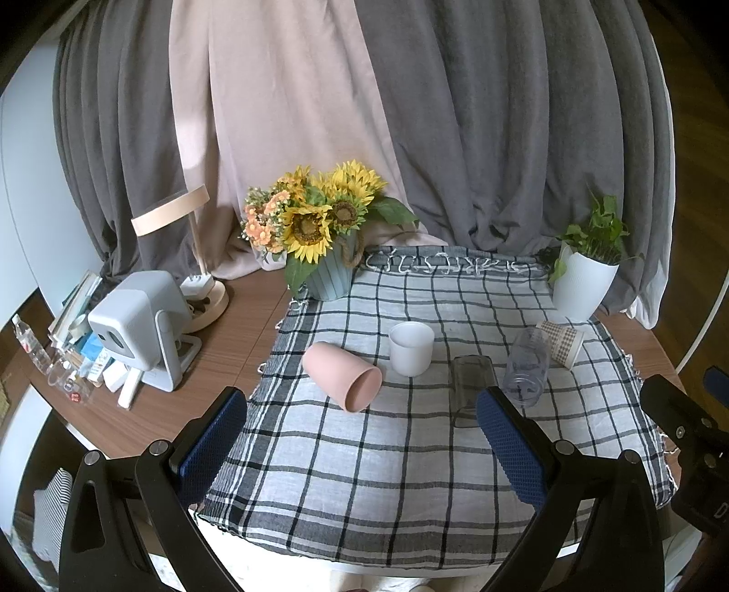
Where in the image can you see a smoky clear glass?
(469, 389)

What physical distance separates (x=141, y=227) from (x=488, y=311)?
0.694 m

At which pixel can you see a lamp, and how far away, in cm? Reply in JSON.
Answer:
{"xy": [196, 283], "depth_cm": 59.2}

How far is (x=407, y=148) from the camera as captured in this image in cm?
53.2

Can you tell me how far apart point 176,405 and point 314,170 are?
0.539m

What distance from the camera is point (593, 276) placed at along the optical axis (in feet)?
1.284

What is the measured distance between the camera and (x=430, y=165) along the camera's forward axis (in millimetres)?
512

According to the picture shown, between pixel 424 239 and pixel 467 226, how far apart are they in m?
0.118

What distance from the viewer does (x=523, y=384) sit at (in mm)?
332

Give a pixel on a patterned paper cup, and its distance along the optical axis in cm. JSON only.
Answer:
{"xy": [562, 340], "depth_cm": 37.2}

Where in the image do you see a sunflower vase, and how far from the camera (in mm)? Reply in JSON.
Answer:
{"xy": [328, 269], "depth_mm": 529}

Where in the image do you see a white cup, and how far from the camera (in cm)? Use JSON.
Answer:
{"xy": [410, 348], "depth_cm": 37.9}

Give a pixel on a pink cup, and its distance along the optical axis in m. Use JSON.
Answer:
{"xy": [342, 375], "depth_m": 0.351}

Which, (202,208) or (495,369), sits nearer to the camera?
(495,369)

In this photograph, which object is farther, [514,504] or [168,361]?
[168,361]

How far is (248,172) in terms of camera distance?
0.519m

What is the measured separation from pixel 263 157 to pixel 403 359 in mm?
484

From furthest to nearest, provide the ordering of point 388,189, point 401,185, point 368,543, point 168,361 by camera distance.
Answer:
1. point 401,185
2. point 388,189
3. point 168,361
4. point 368,543

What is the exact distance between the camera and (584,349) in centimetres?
40.9

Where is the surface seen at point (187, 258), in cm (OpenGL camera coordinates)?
(-51.7, 14.9, -71.0)

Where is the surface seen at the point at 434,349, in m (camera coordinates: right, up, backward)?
(0.125, -0.069, -0.458)

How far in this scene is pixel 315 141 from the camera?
0.509m

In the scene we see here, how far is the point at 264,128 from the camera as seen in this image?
18.14 inches
